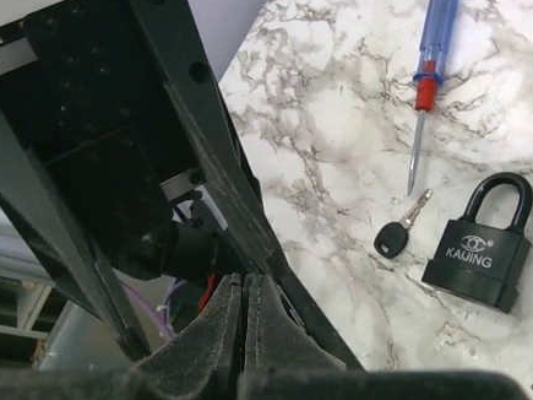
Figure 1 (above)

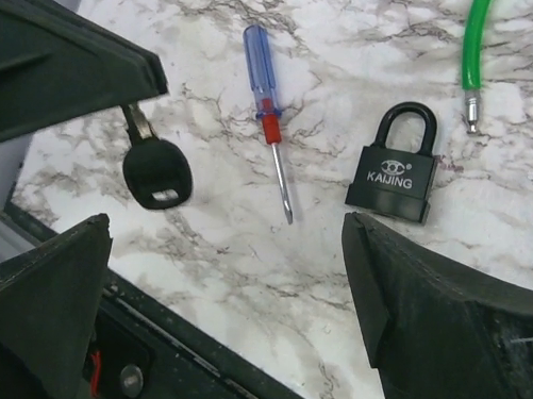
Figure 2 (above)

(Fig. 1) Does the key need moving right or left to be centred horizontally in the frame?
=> left
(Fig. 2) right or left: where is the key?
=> left
